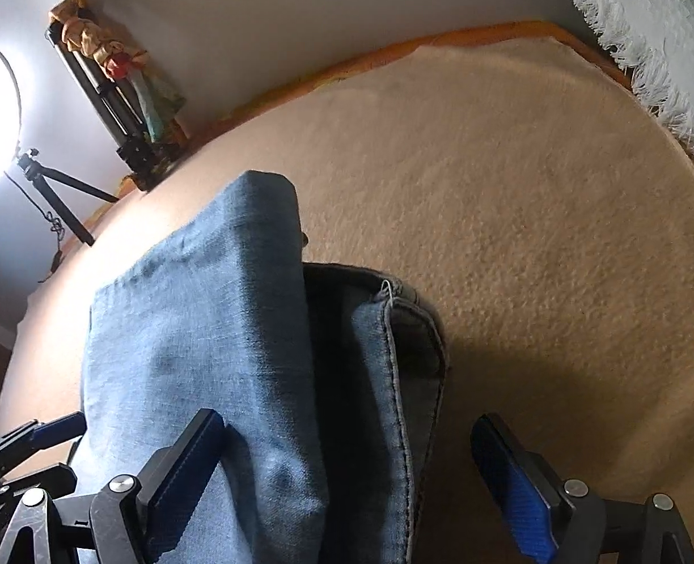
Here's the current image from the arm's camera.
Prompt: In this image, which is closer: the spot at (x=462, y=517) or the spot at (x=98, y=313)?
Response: The spot at (x=462, y=517).

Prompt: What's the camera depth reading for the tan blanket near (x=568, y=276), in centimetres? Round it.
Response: 13 centimetres.

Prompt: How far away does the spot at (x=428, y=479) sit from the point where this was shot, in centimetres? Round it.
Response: 11 centimetres.

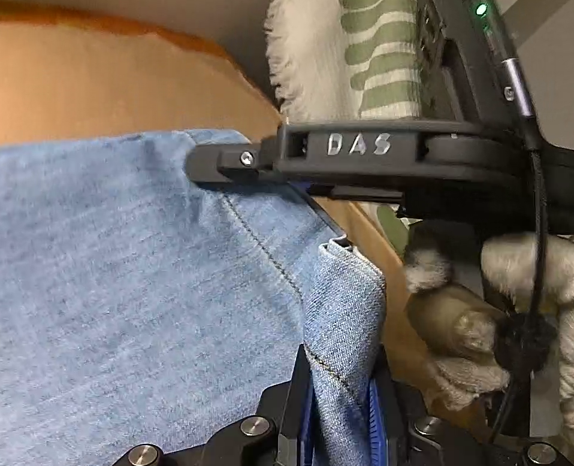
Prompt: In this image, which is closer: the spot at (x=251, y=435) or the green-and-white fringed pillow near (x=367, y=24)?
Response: The spot at (x=251, y=435).

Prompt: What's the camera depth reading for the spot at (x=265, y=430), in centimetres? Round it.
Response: 7 centimetres.

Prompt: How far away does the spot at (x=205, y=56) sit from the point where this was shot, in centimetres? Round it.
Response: 56 centimetres.

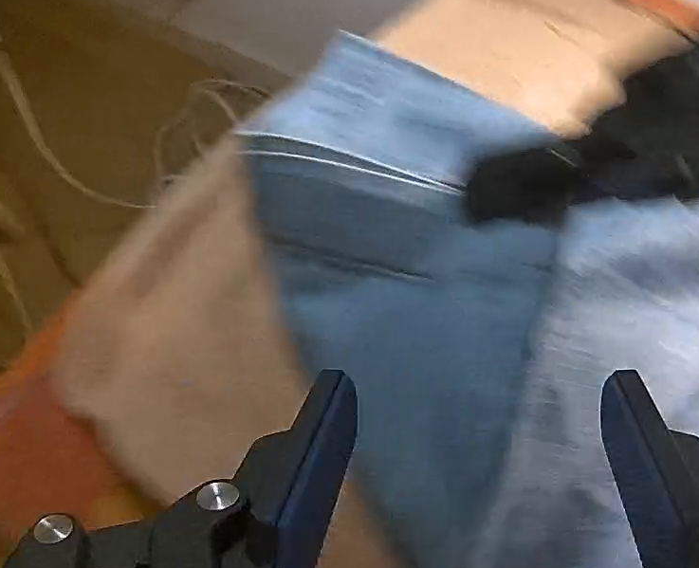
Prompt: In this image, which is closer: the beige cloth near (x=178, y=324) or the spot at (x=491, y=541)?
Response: The spot at (x=491, y=541).

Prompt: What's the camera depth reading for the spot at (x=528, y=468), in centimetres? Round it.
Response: 16 centimetres.

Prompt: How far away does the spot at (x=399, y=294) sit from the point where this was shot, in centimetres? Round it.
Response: 20 centimetres.

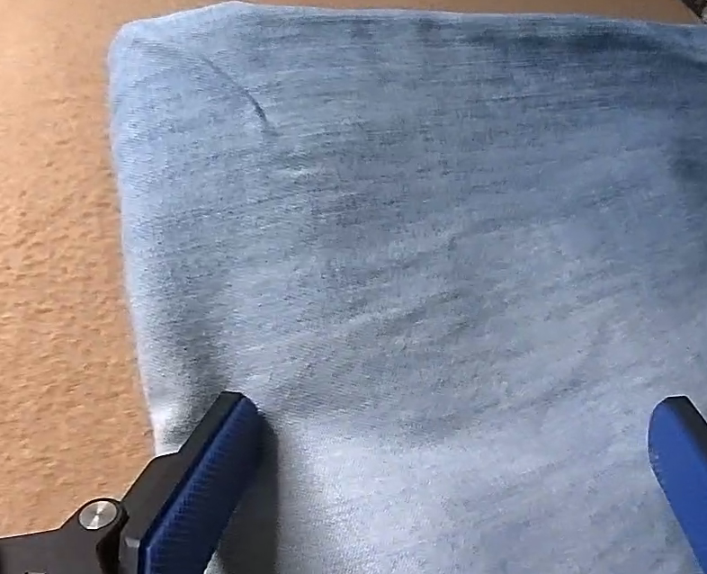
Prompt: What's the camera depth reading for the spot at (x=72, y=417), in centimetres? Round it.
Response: 12 centimetres.

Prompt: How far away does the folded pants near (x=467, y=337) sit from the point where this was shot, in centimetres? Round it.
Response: 13 centimetres.

